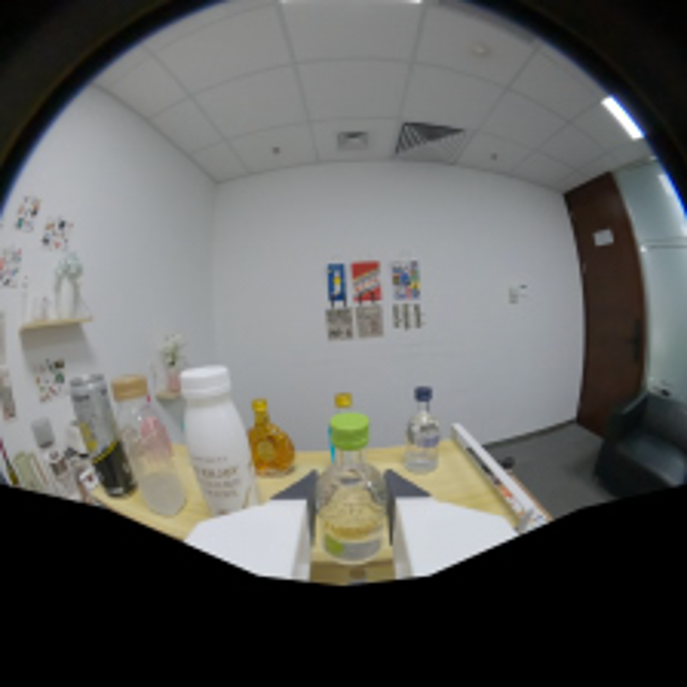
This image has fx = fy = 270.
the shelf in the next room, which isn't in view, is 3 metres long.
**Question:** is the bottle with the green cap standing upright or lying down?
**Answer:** upright

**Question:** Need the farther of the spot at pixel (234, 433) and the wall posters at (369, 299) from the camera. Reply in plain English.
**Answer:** The wall posters at (369, 299) sits farther back.

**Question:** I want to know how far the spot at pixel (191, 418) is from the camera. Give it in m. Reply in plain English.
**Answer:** 0.17m or so.

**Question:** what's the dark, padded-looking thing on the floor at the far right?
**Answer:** it's a black armchair or sofa.

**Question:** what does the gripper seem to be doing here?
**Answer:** it seems to be grasping a green-capped bottle on the table.

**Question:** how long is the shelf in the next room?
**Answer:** 3 metres long

